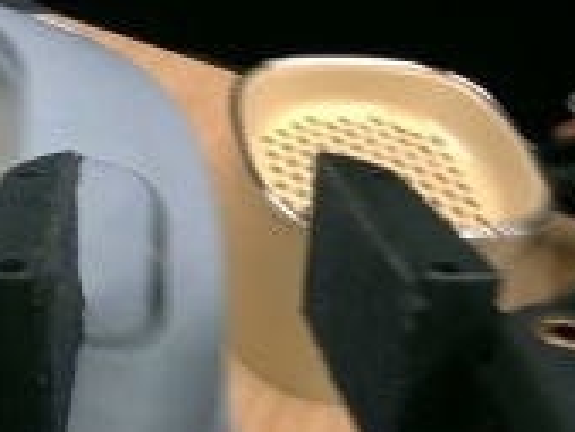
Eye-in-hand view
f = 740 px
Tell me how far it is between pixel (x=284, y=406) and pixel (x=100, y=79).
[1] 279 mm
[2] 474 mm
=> 1
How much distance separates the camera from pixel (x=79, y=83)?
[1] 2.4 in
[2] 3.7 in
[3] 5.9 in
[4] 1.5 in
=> 3
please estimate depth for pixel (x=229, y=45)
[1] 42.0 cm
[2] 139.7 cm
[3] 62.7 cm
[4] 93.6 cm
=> 4
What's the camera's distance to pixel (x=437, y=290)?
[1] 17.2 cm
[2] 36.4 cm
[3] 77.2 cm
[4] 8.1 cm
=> 4
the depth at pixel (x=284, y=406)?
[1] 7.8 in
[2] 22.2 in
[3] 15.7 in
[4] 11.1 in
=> 3
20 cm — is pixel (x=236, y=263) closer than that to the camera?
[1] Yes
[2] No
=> 2
